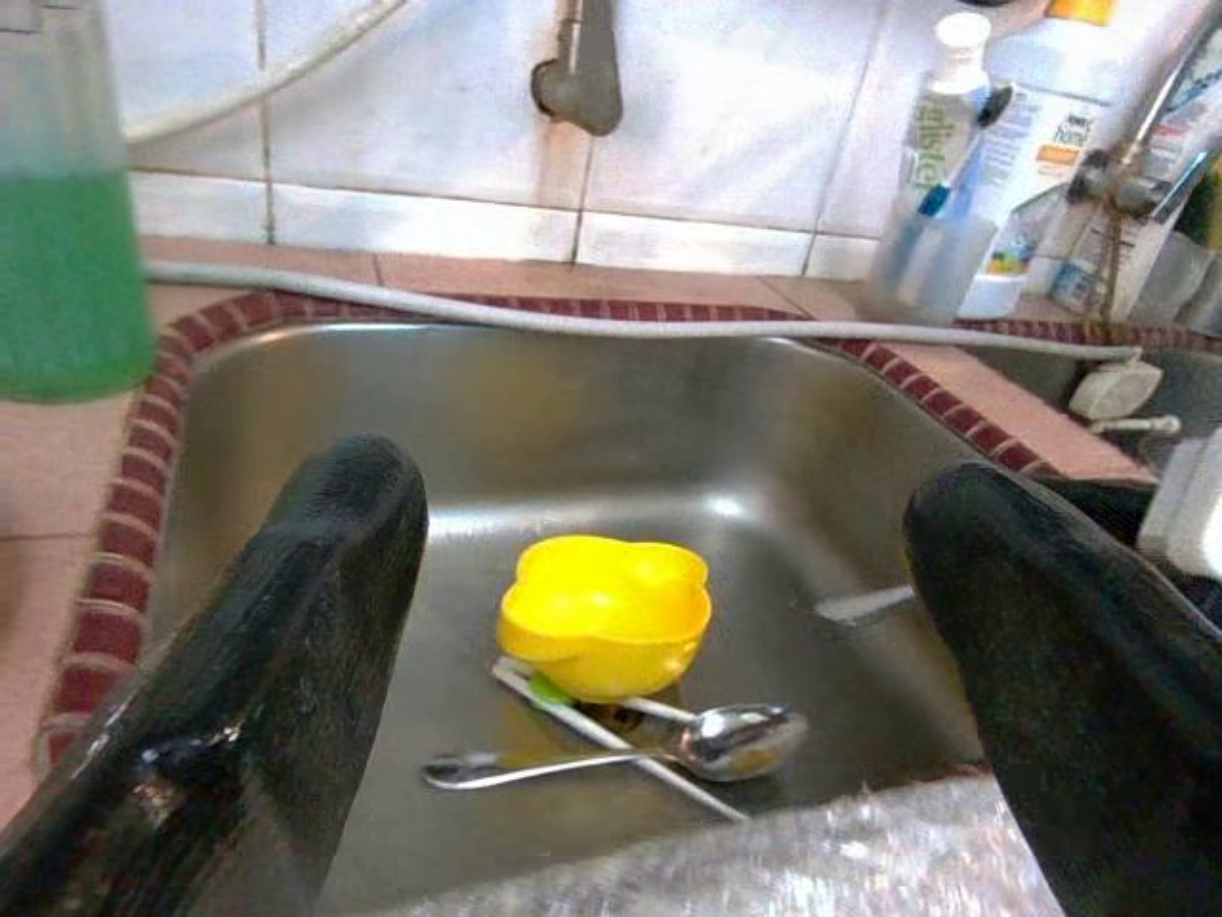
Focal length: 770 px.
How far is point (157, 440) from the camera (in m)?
0.276
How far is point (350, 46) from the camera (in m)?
0.387
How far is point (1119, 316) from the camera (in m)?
0.643
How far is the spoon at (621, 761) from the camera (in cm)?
36.5
